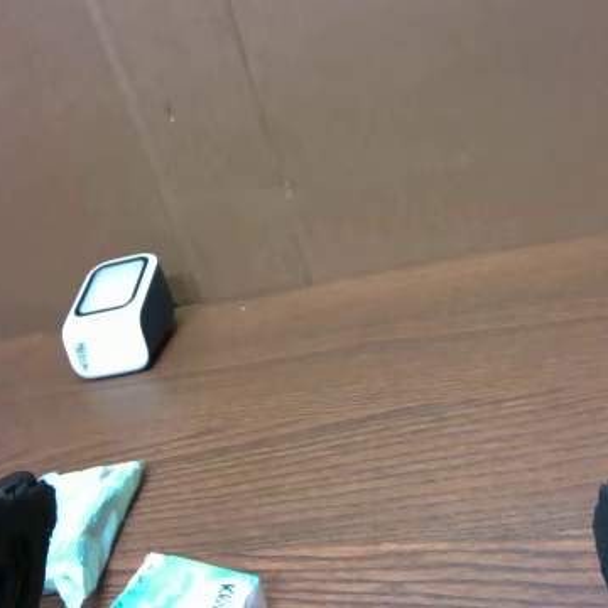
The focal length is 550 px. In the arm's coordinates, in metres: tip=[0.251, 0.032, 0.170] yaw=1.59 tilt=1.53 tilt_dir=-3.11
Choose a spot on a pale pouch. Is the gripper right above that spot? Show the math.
Pale pouch: at (176, 581)
Where the gripper would land: below the image
Offset right in the image ≈ -0.124 m
Offset up in the image ≈ 0.115 m
Image right, in the arm's axes = (cos(yaw), sin(yaw)) = (cos(1.59), sin(1.59)) = (-0.019, 1.000)
Image up, in the arm's axes = (-sin(yaw), cos(yaw)) = (-1.000, -0.019)
Move = offset right * image right + offset up * image up = -0.124 * (-0.019, 1.000) + 0.115 * (-1.000, -0.019) = (-0.113, -0.126) m
Goal = tip + move = (0.251, 0.032) + (-0.113, -0.126) = (0.138, -0.094) m
Length of the move = sqrt((-0.113)^2 + (-0.126)^2) = 0.169 m
Lined up (within 0.02 m)? 0.169 >= 0.02, so no
